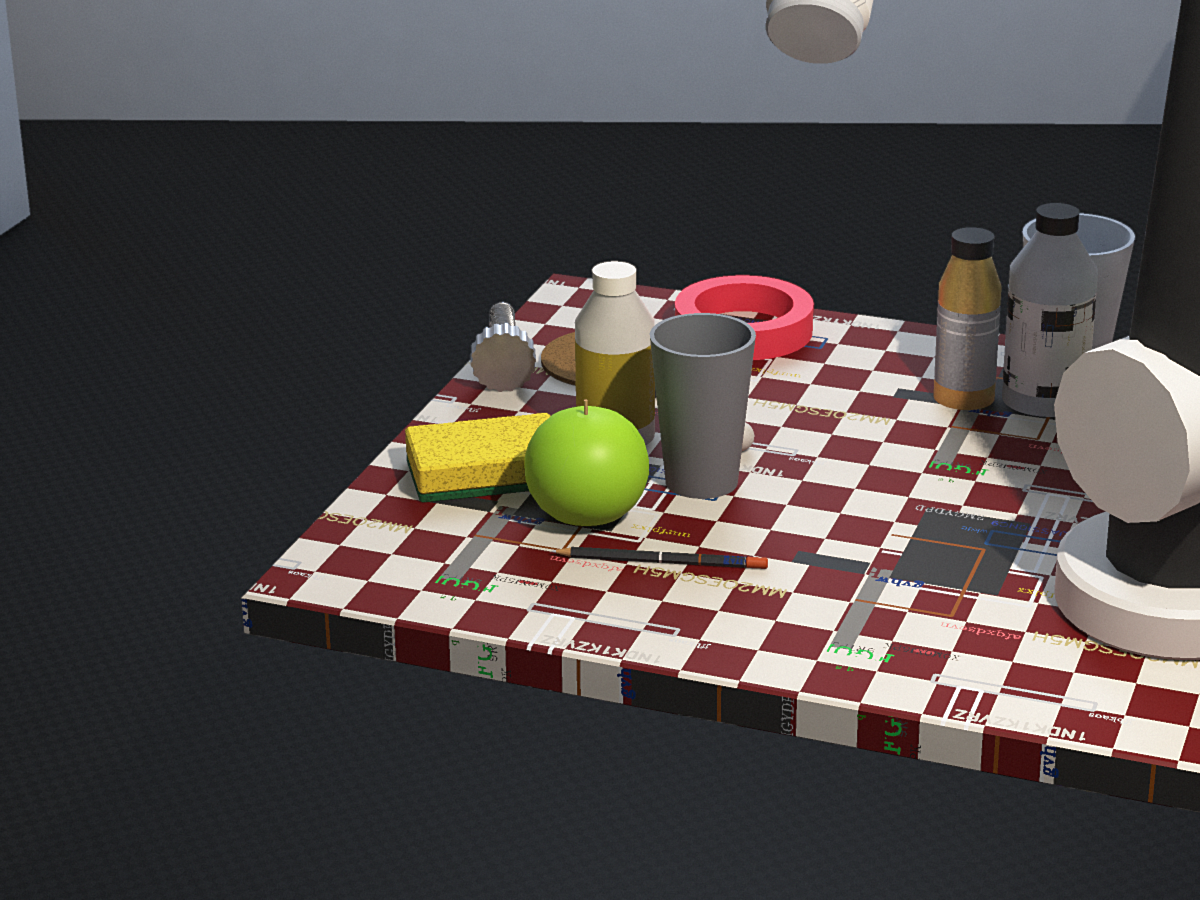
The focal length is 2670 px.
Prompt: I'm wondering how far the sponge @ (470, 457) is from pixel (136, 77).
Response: roughly 9 ft

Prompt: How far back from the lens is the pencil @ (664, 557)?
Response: Somewhere near 6 ft.

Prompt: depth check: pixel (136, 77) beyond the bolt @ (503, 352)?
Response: Yes.

